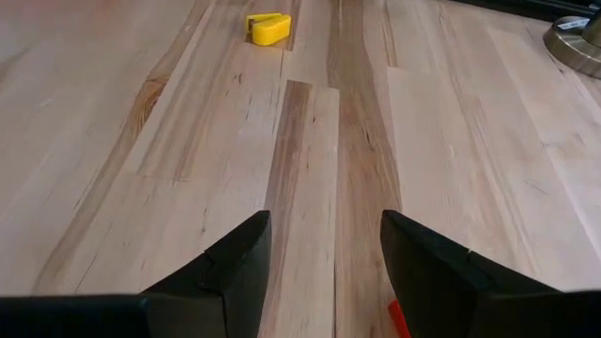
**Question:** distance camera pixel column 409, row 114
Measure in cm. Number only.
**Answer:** 26.6

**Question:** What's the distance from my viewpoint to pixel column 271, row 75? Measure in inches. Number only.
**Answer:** 10.5

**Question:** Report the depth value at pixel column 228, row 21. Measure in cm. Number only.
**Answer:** 30.3

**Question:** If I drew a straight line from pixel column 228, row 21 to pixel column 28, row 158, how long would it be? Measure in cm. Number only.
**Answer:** 19.9

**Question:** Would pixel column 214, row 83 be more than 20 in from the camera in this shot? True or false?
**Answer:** false

